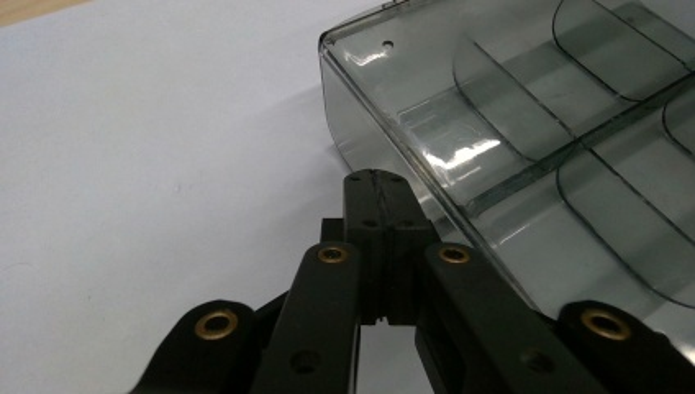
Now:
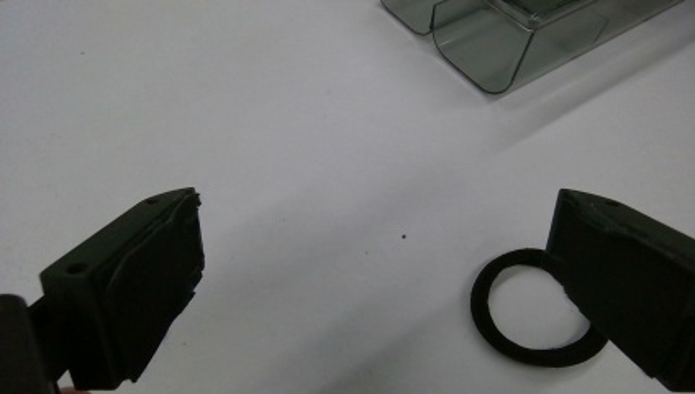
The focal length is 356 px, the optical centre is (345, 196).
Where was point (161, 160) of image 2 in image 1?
out of view
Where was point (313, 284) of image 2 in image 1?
out of view
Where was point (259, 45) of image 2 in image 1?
[295, 214]
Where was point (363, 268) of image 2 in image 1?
out of view
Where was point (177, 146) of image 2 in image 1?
out of view
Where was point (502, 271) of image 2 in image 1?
out of view
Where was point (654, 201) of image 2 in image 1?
out of view
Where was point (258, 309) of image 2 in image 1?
out of view
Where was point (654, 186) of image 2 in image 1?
out of view
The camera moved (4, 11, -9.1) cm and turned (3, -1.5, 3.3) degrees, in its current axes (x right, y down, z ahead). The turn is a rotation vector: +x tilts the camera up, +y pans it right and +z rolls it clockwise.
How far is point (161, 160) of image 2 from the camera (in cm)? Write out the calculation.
Match in image 1: out of view, so can't triangulate
Estimated depth ≈ 18.1 cm
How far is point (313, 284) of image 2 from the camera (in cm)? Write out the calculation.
Match in image 1: out of view, so can't triangulate
Estimated depth ≈ 14.4 cm
